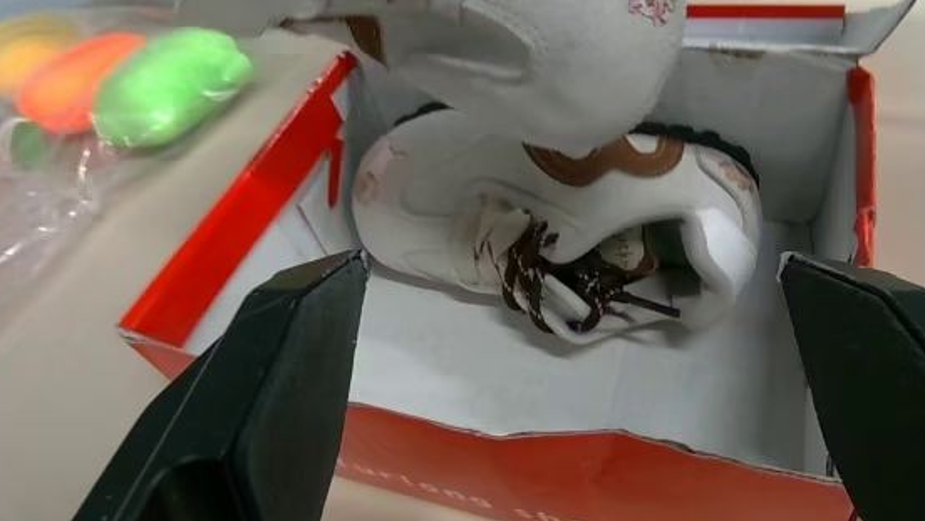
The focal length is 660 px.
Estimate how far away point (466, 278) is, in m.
0.25
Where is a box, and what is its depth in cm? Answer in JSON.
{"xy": [661, 446], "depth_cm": 13.0}
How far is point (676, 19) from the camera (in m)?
0.15
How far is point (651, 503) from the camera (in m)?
0.15
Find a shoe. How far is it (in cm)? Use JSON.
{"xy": [634, 233], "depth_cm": 22.0}
